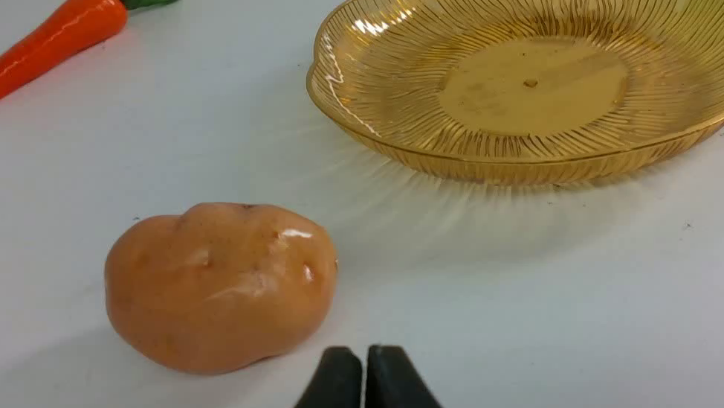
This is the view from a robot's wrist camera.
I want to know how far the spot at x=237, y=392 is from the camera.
about 26.6 centimetres
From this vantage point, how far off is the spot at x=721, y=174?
about 31.7 centimetres
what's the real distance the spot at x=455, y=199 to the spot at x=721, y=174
about 12.2 centimetres
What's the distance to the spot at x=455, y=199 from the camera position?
about 33.4 centimetres
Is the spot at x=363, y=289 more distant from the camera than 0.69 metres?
nope
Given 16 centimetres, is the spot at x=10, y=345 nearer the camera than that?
nope
